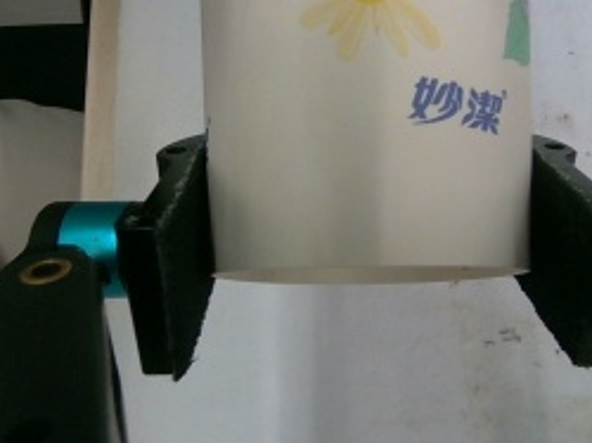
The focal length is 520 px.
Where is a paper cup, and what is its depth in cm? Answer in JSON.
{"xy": [365, 22], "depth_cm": 6.3}
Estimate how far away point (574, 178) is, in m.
0.08
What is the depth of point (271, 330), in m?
0.21
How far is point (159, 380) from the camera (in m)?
0.20
